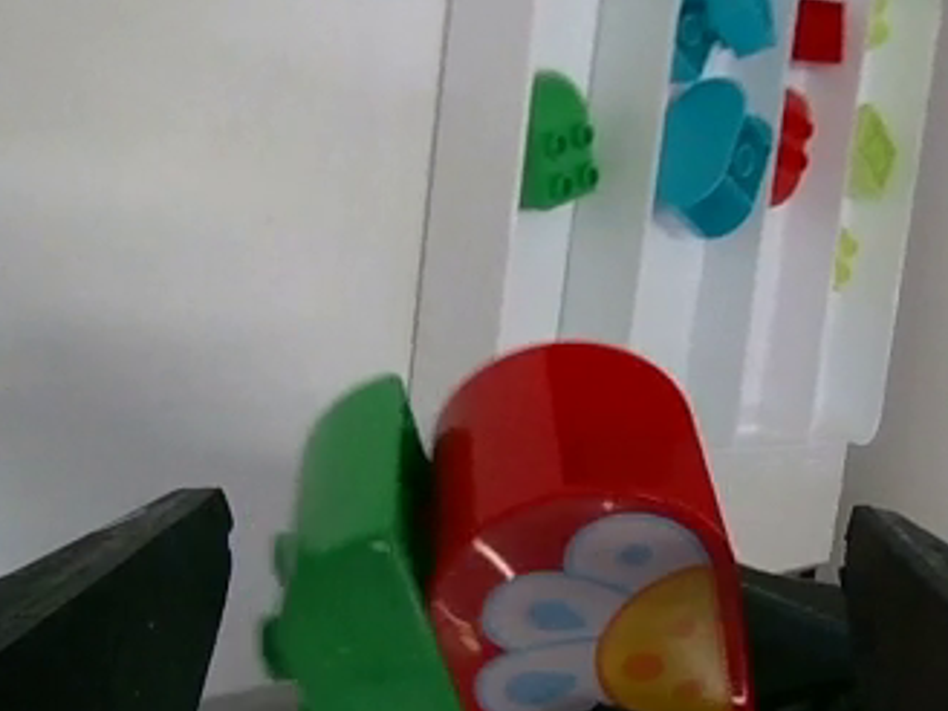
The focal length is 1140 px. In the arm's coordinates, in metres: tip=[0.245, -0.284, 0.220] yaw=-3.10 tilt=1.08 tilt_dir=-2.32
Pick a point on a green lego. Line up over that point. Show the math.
Green lego: pixel (559, 145)
Where the gripper would land: (528, 527)
Offset right in the image ≈ 0.235 m
Offset up in the image ≈ 0.050 m
Image right, in the arm's axes = (cos(yaw), sin(yaw)) = (cos(-3.10), sin(-3.10)) = (-0.999, -0.042)
Image up, in the arm's axes = (-sin(yaw), cos(yaw)) = (0.042, -0.999)
Move = offset right · image right + offset up · image up = 0.235 · (-0.999, -0.042) + 0.050 · (0.042, -0.999) = (-0.233, -0.060) m
Target = tip + move = (0.245, -0.284) + (-0.233, -0.060) = (0.012, -0.344) m
Length of the move = √((-0.233)² + (-0.060)²) = 0.241 m
Lined up before the move (within 0.02 m)? 0.241 ≥ 0.02, so no
